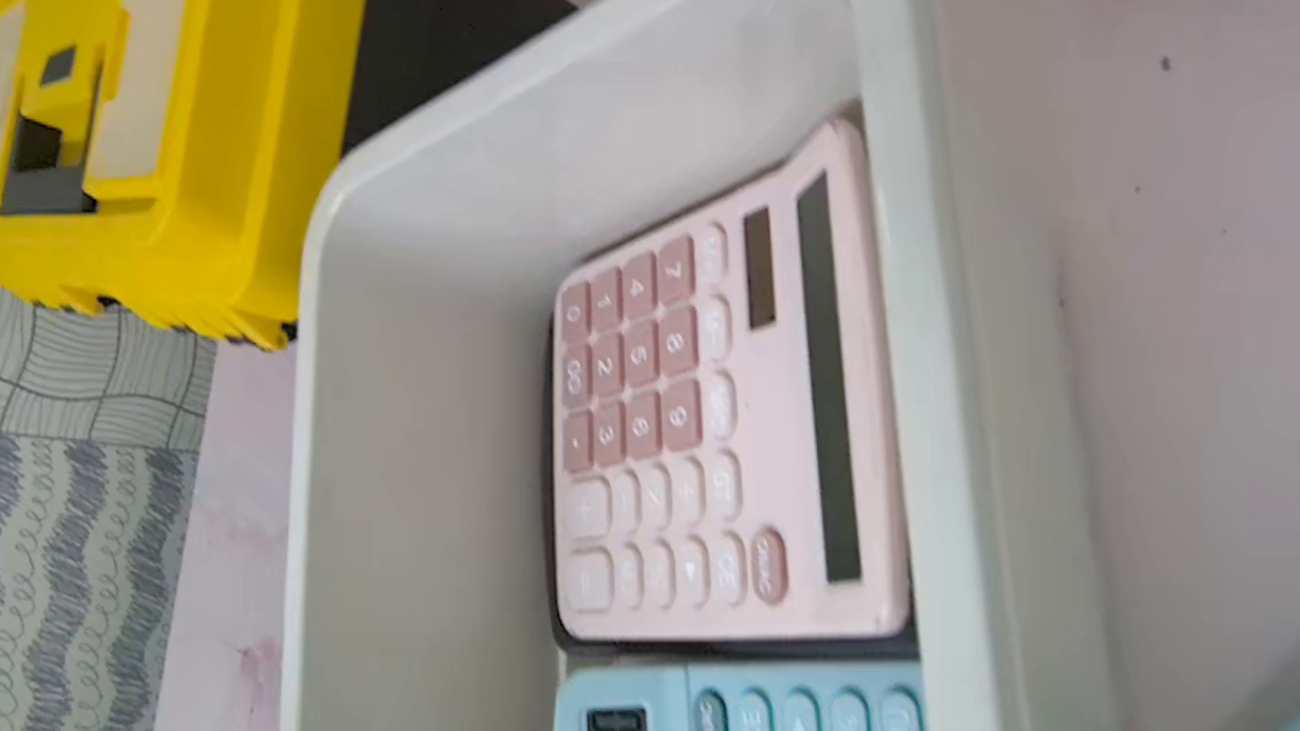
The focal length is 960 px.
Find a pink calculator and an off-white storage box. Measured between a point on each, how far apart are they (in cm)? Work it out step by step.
Pink calculator: pixel (728, 510), depth ≈ 26.3 cm
Off-white storage box: pixel (671, 93), depth ≈ 24.7 cm
Offset in the image plane ≈ 10.3 cm
Depth offset = 26.3 − 24.7 = 1.6 cm
Distance = √(offset in the image plane² + depth offset²) = √(10.3² + 1.6²) = 10.4 cm
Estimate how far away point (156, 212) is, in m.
0.32
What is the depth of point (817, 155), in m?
0.25
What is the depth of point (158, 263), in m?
0.35
